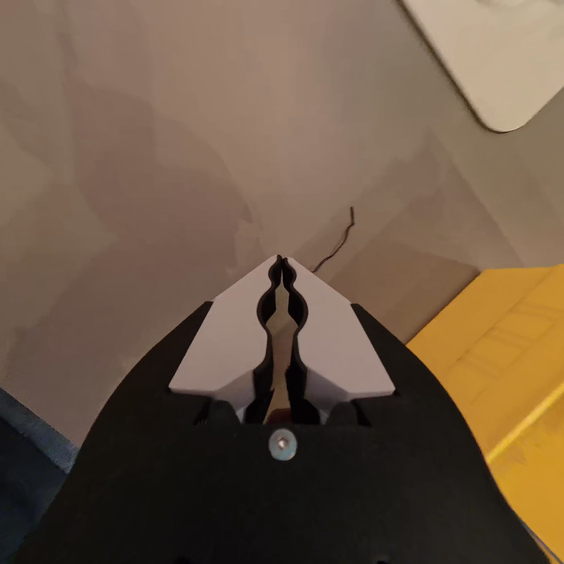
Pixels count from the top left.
> Using depth, how far is the spot at pixel (x=62, y=98) from the spot at pixel (x=454, y=376)? Answer in a sentence.
The segment joining the spot at pixel (x=62, y=98) and the spot at pixel (x=454, y=376) has a length of 313 mm.
> Depth to the spot at pixel (x=269, y=32), please. Answer in a sentence.
The z-distance from the camera to the spot at pixel (x=269, y=32) is 167 mm.
> i need the depth for the spot at pixel (x=204, y=60)
Answer in a sentence.
The image puts the spot at pixel (x=204, y=60) at a depth of 165 mm.
> Judging by depth only, is the spot at pixel (x=246, y=181) nearer to the viewer than the spot at pixel (x=454, y=376)?
No
